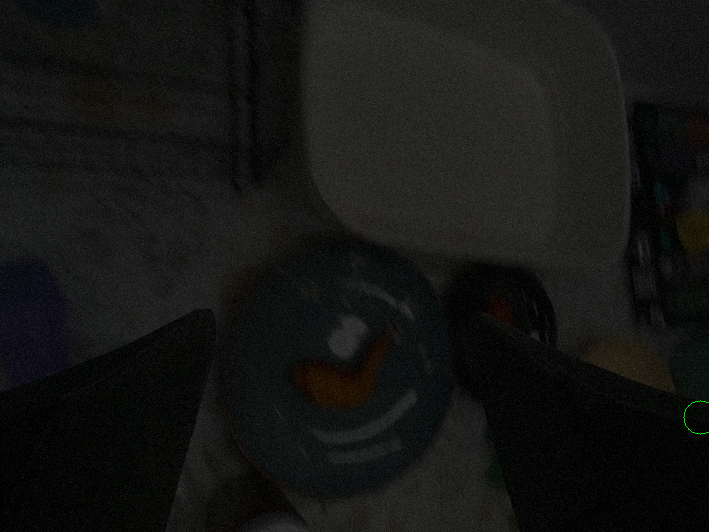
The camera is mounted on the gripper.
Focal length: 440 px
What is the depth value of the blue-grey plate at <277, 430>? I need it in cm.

33.8

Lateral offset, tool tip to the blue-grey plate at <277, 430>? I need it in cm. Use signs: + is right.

-5.2

